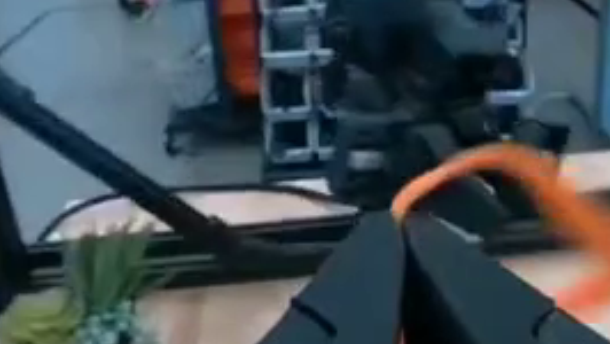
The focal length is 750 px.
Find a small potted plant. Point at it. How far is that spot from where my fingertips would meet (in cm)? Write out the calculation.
Where the fingertips would meet: pixel (394, 242), depth ≈ 10.9 cm
Small potted plant: pixel (76, 342), depth ≈ 52.7 cm
Ahead = object depth − fingertip depth = 52.7 − 10.9 = 41.8 cm
Right of the fingertips ≈ -18.5 cm
Down from the fingertips ≈ 14.3 cm
Distance = √(ahead² + right² + down²) = √(41.8² + (-18.5)² + 14.3²) = 47.9 cm
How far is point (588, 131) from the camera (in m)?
2.557
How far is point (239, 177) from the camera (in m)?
2.341
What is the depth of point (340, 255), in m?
0.090
